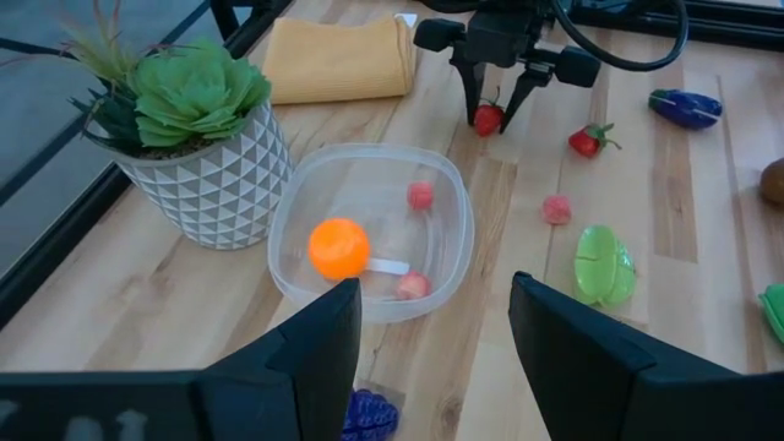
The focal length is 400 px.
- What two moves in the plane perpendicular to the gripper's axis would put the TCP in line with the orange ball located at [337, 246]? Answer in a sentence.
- The alignment correction needed for the orange ball located at [337, 246] in the end effector's frame is 5.9 centimetres left and 7.5 centimetres down.
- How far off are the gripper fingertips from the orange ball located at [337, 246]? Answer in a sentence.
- The separation between the fingertips and the orange ball located at [337, 246] measures 22.8 centimetres.
